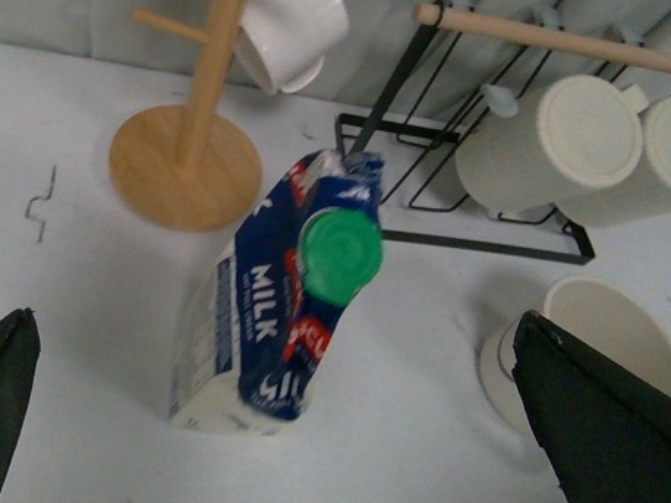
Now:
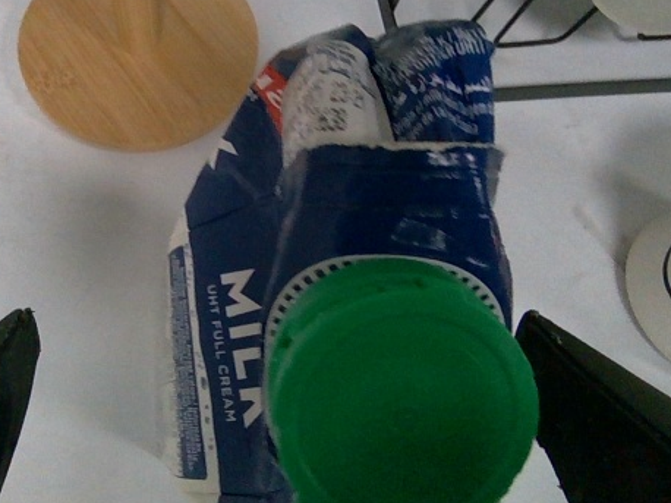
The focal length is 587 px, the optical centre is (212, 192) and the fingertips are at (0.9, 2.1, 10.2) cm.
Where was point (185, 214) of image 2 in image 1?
[234, 240]
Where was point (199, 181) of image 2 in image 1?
[246, 222]
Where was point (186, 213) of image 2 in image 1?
[235, 239]
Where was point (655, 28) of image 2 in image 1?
[504, 211]
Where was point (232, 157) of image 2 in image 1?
[268, 208]
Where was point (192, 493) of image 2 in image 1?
[221, 381]
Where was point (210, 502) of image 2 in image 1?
[233, 380]
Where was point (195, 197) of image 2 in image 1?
[242, 230]
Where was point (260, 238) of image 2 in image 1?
[276, 248]
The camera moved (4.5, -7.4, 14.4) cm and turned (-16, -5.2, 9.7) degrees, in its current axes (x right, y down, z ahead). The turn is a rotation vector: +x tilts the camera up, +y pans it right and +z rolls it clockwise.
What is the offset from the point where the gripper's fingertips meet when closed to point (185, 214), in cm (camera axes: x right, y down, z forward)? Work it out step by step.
In image 1: (234, 240)
Lens distortion: small
Corrected for the turn = (234, 240) rotated by (16, 5.2, -9.7) degrees = (282, 66)
Parallax in y = 66 - 214 = -148 px
Pixels from centre = 66 - 192 = -126 px
Depth = (focal length · move down - pixels from centre · move ahead) / parallax = (587 · (-7.4) - (-126) · 14.4) / (-148) = (-4343.8 - (-1814.4)) / (-148) = -2529.4 / (-148) = 17.1 cm
Right of the camera = (x - centre x) · depth / focal length = (185 - 212) · 17.1 / 587 = -0.8 cm
Down from the camera = (y - centre y) · depth / focal length = (214 - 192) · 17.1 / 587 = 0.6 cm
Offset = (right, down, depth) - fingertips = (-0.8, 0.6, 17.1) - (0.9, 2.1, 10.2) = (-1.7, -1.5, 6.9) cm
Between the fingers? no
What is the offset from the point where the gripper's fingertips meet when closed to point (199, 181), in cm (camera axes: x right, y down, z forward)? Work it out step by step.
In image 1: (246, 222)
Lens distortion: small
Corrected for the turn = (246, 222) rotated by (16, 5.2, -9.7) degrees = (292, 45)
Parallax in y = 45 - 181 = -136 px
Pixels from centre = 45 - 192 = -147 px
Depth = (focal length · move down - pixels from centre · move ahead) / parallax = (587 · (-7.4) - (-147) · 14.4) / (-136) = (-4343.8 - (-2116.8)) / (-136) = -2227 / (-136) = 16.4 cm
Right of the camera = (x - centre x) · depth / focal length = (199 - 212) · 16.4 / 587 = -0.4 cm
Down from the camera = (y - centre y) · depth / focal length = (181 - 192) · 16.4 / 587 = -0.3 cm
Offset = (right, down, depth) - fingertips = (-0.4, -0.3, 16.4) - (0.9, 2.1, 10.2) = (-1.3, -2.4, 6.2) cm
Between the fingers? no
